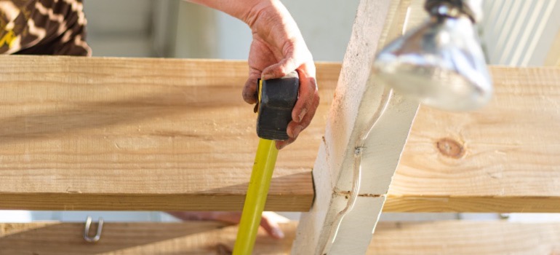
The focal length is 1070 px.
### Tell me how far into the scene the black tape measure housing sits, measured from the camera. Measure in m.
It's 1.147 m away.

### How far does the spot at pixel x=404, y=69 lie from the point of view of this shot in m?
The camera is 0.843 m from the spot at pixel x=404, y=69.

### Please give distance of the spot at pixel x=337, y=213 from the black tape measure housing @ x=276, y=106. Measure in m.
Somewhere around 0.145 m.

### Estimate the distance that separates the spot at pixel x=404, y=69 and the spot at pixel x=41, y=95. Measure in m.
I get 0.580 m.

### How far is the spot at pixel x=190, y=68 from where the picture was taken in m?
Looks like 1.333 m.

### Tell me the distance from the viewpoint to the spot at pixel x=41, y=95. Measure in m.
It's about 1.279 m away.

